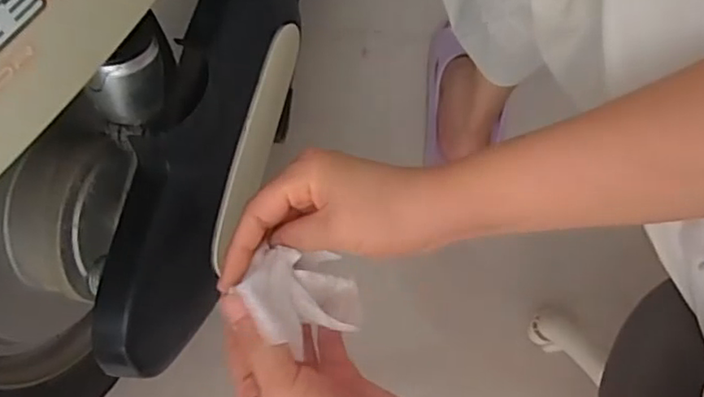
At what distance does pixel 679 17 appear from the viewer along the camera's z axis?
34.5cm

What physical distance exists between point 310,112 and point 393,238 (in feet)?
1.471

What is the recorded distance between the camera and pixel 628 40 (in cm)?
36.1

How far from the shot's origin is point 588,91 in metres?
0.463

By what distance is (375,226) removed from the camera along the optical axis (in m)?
0.318

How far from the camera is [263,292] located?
31.8cm

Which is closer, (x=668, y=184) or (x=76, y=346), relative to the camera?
(x=668, y=184)

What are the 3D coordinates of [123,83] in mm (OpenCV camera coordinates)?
(-138, -69, 360)

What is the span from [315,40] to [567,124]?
512mm

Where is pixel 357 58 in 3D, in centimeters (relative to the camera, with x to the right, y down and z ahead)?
(0.7, -18.3, 78.1)

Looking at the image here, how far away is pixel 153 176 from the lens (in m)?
0.378

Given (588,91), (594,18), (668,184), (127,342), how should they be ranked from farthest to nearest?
1. (588,91)
2. (594,18)
3. (127,342)
4. (668,184)

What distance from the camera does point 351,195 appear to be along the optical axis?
1.039 ft

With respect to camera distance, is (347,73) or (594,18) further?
(347,73)

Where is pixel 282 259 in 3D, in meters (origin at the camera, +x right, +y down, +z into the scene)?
(-0.040, 0.035, 0.342)

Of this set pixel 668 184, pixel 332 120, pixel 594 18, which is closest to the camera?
pixel 668 184

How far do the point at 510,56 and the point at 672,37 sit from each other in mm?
184

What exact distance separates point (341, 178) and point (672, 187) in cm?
16.9

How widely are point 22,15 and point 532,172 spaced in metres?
0.235

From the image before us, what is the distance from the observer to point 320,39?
774 mm

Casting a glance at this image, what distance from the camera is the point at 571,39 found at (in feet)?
1.438

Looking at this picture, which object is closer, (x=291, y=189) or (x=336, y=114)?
(x=291, y=189)

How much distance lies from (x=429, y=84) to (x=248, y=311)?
1.734ft
